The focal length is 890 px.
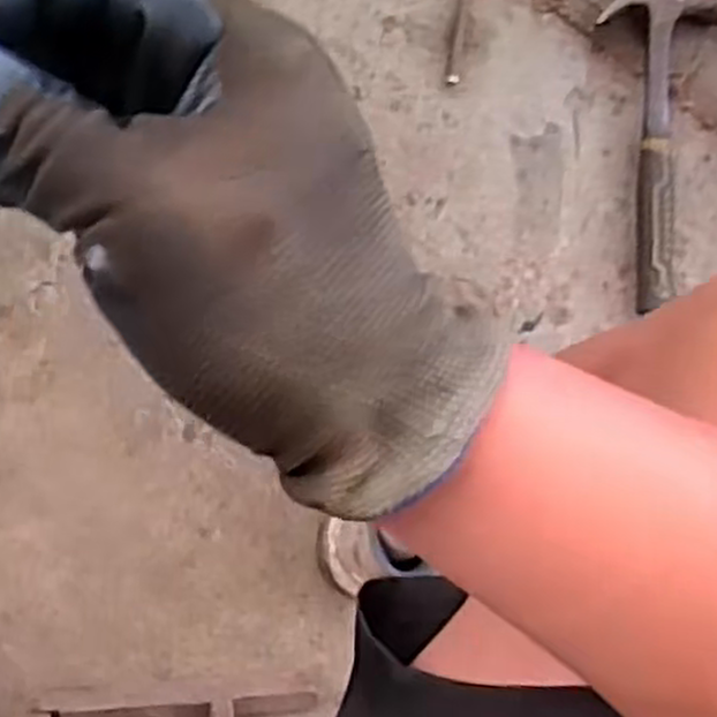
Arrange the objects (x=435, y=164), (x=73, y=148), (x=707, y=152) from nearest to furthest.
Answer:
(x=73, y=148), (x=435, y=164), (x=707, y=152)

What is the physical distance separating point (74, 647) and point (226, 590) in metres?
0.152

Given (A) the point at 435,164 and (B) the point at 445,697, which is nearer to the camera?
(B) the point at 445,697

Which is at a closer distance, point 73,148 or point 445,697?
point 73,148

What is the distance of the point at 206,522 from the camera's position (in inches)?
32.88

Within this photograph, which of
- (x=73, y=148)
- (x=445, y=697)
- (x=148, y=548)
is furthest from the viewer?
(x=148, y=548)

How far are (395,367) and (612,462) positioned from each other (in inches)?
2.36

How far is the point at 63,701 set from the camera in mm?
765

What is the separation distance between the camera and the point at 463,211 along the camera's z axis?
0.951 m

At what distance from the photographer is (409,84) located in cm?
95.0

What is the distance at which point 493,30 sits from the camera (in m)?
0.988

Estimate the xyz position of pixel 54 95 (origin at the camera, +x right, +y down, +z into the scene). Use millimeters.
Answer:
(-68, -59, 193)

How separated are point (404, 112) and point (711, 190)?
34.6 centimetres

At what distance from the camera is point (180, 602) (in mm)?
822

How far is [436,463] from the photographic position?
0.210 metres

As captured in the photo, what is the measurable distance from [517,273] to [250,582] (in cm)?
41.4

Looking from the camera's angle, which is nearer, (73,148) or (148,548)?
(73,148)

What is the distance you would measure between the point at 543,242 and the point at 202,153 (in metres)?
0.820

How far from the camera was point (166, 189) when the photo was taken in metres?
0.186

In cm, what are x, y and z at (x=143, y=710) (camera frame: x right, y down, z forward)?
(-19.5, 31.9, 77.9)

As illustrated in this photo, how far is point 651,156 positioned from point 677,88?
82mm

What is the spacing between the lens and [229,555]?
0.837 metres

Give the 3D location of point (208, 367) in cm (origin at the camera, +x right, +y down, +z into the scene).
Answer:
(-3.4, 0.2, 19.4)
